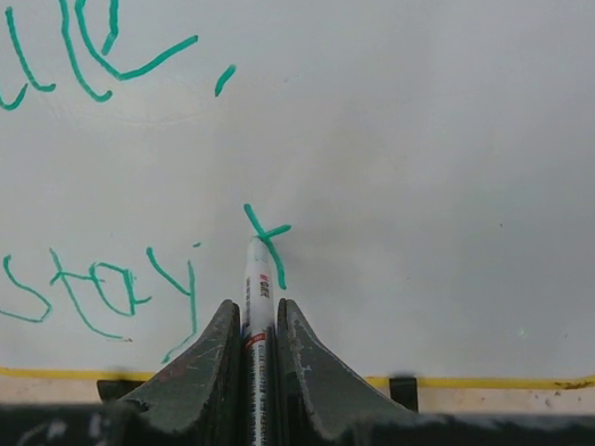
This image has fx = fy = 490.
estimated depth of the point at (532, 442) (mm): 34
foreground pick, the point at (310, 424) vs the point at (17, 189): point at (310, 424)
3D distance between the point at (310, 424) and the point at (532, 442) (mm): 35
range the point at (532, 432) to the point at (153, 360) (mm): 251
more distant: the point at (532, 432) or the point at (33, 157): point at (33, 157)
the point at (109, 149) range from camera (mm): 197
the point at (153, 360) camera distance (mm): 260
